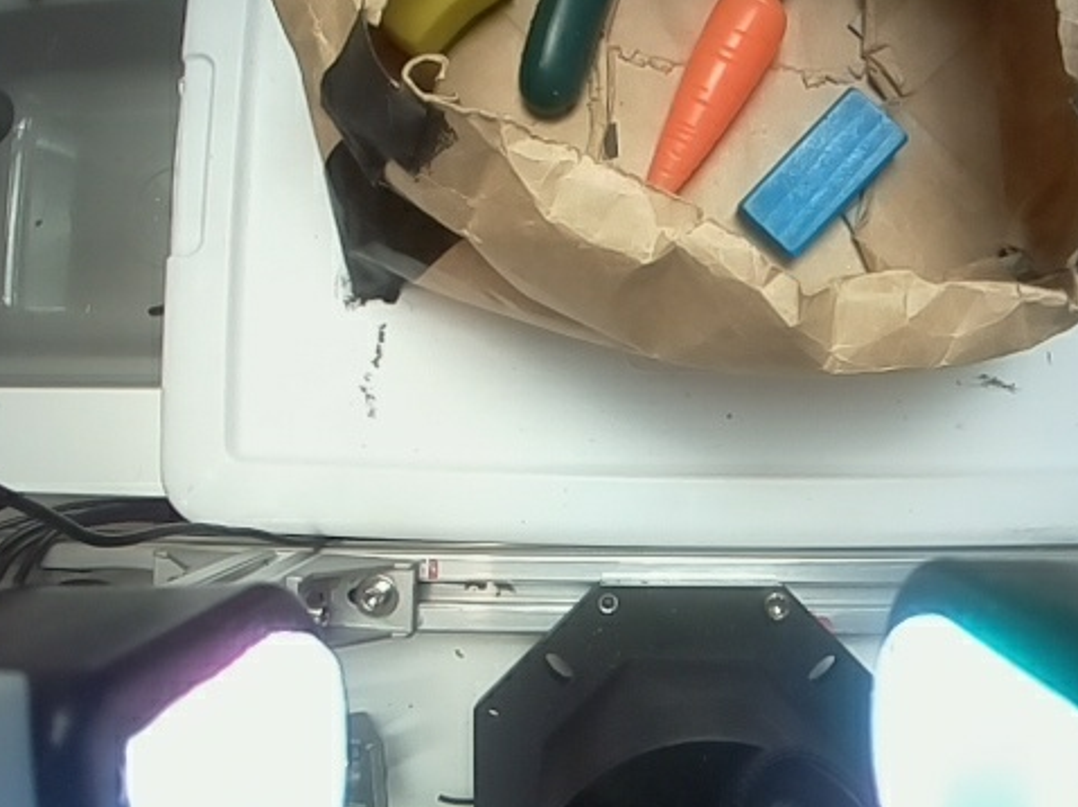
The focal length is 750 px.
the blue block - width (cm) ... 2.9
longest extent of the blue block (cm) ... 6.2
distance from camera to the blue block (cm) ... 27.0
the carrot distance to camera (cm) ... 27.0
